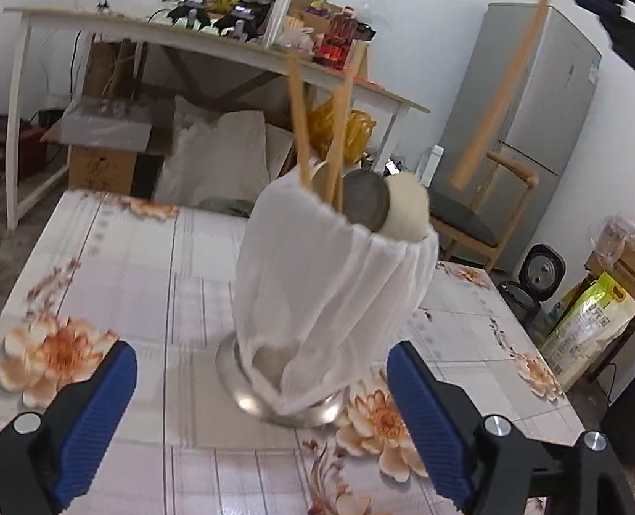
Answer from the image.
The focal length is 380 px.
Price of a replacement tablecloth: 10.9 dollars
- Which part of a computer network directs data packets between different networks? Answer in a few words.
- A router.
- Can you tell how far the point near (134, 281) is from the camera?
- 0.336 m.
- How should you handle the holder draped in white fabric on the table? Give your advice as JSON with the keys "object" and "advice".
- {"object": "holder draped in white fabric", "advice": "Grip it gently from both sides, keep it upright so the utensils don't fall out, and avoid snagging the cloth."}
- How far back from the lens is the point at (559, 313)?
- 1.882 m.
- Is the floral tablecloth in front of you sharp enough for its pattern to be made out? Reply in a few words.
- Yes, the pattern is clear.
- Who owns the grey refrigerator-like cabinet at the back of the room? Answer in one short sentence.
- I can't tell who owns it from a photo.
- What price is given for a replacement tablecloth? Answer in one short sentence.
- The replacement tablecloth costs 10.9 dollars.
